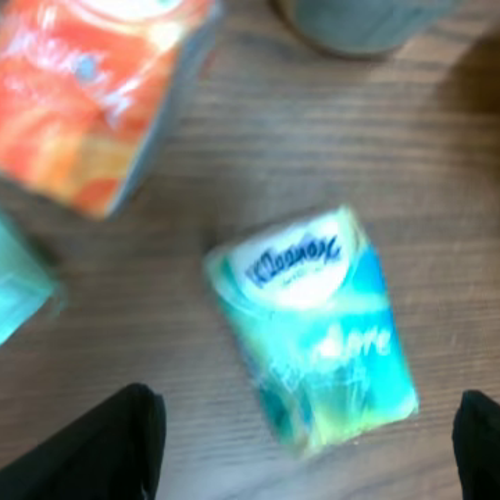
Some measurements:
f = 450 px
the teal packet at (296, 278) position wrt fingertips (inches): left 0.1, up 0.2, forward 1.9
